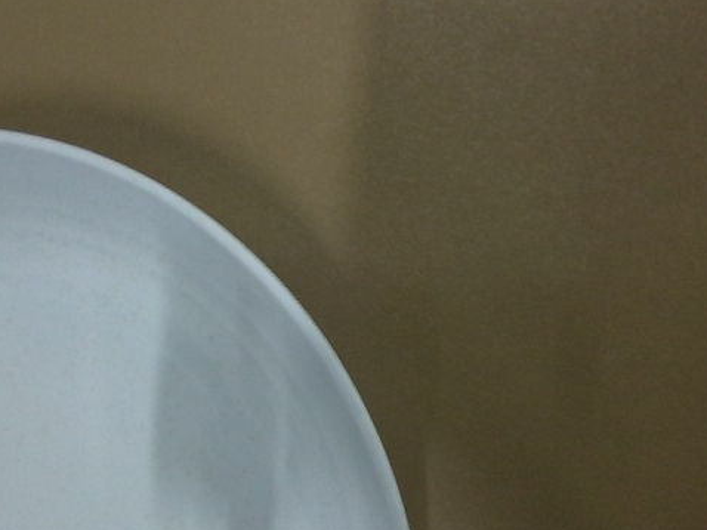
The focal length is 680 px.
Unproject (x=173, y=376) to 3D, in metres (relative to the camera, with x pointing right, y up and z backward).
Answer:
(-0.045, -0.028, -0.168)

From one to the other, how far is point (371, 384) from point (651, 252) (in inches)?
2.92

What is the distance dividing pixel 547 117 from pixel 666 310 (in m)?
0.054

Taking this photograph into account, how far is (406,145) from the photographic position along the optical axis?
0.566 ft

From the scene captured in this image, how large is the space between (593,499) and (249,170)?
118 millimetres

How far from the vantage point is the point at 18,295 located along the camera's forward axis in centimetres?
17.3

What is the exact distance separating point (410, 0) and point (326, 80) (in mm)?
29

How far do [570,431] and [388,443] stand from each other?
4.4cm

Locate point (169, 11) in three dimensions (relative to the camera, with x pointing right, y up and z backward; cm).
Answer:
(-4.9, 6.7, -18.1)

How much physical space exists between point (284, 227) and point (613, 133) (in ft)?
0.273

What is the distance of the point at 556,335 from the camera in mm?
167

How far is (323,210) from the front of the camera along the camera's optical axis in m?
0.175

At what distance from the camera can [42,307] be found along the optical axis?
0.567 feet

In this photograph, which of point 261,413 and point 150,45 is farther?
point 150,45

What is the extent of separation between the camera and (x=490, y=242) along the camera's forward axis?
170mm

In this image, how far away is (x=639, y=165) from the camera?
0.165 meters

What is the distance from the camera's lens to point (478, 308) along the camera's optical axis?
17.0cm

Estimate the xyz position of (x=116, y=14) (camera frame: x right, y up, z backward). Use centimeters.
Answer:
(-6.4, 6.8, -18.3)

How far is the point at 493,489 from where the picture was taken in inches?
6.67
